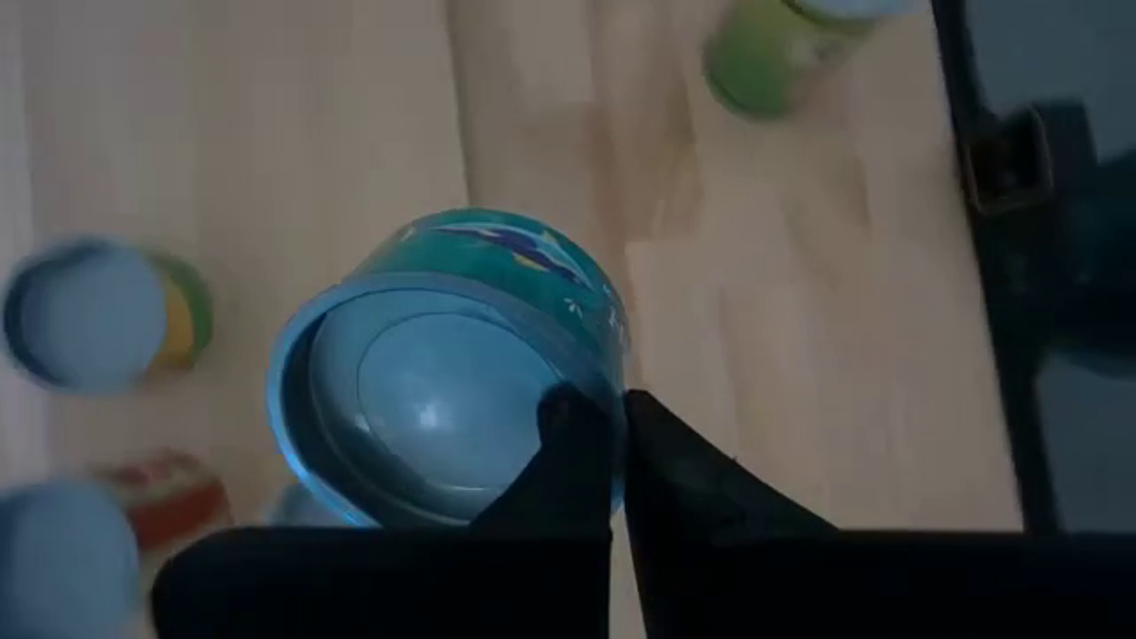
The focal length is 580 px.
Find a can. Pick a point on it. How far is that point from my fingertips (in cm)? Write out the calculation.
Where the fingertips would meet: at (625, 425), depth ~ 11.0 cm
Can: at (109, 309), depth ~ 23.9 cm
Ahead = object depth - fingertip depth = 23.9 - 11.0 = 12.9 cm
Right of the fingertips ~ -20.4 cm
Down from the fingertips ~ -2.5 cm
Distance = sqrt(ahead**2 + right**2 + down**2) = sqrt(12.9**2 + (-20.4)**2 + (-2.5)**2) = 24.3 cm
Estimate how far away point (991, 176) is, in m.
0.295
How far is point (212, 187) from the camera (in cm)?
30.3
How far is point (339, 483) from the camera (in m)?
0.113
